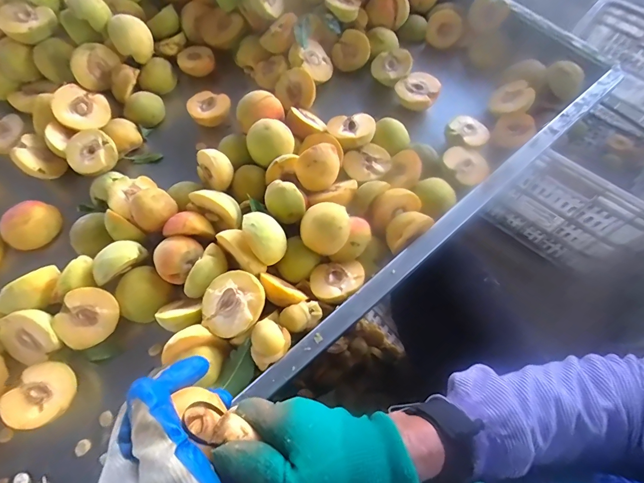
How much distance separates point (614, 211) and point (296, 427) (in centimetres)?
77.6

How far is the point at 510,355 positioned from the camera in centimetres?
44.2

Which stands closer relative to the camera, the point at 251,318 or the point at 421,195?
the point at 251,318

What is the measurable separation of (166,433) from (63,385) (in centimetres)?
23.3

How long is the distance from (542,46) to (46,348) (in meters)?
0.776

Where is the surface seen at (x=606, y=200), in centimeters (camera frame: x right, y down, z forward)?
(55.1, -7.9, 70.8)

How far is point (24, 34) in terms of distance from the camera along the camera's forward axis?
0.503m

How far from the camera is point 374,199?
1.434 feet

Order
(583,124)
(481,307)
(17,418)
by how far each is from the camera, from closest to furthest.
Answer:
1. (17,418)
2. (481,307)
3. (583,124)

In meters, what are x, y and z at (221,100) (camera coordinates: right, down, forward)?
(-0.147, -0.205, 0.533)

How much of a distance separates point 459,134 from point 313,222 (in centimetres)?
24.9

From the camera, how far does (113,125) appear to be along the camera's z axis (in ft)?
1.685

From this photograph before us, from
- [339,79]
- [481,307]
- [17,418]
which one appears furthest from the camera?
[339,79]

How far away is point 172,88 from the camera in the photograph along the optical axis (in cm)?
57.5

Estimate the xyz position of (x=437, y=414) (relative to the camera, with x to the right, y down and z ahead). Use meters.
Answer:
(0.081, 0.121, 0.256)

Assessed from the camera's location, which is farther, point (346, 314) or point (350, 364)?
point (350, 364)

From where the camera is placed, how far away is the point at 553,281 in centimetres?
86.8

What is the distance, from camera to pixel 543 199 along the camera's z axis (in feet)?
2.640

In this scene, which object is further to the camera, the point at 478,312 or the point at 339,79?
the point at 339,79

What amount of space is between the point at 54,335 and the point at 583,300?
39.26 inches

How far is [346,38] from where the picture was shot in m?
0.573

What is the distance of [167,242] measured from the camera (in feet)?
1.338

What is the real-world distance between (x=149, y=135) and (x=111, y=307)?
10.83 inches
